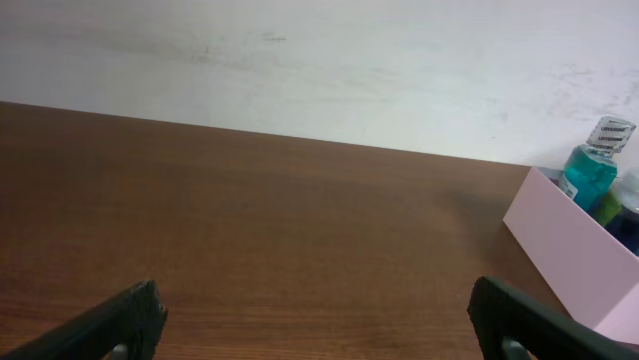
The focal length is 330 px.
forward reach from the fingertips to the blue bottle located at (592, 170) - 26 centimeters
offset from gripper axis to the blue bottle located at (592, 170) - right: 31 centimeters; down: 8 centimeters
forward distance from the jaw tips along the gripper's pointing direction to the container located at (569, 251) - 21 centimeters
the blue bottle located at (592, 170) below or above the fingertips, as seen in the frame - above
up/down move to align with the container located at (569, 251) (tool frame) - down: 15 centimeters
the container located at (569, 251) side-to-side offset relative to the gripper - right: 27 centimeters
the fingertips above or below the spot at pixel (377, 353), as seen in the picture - above
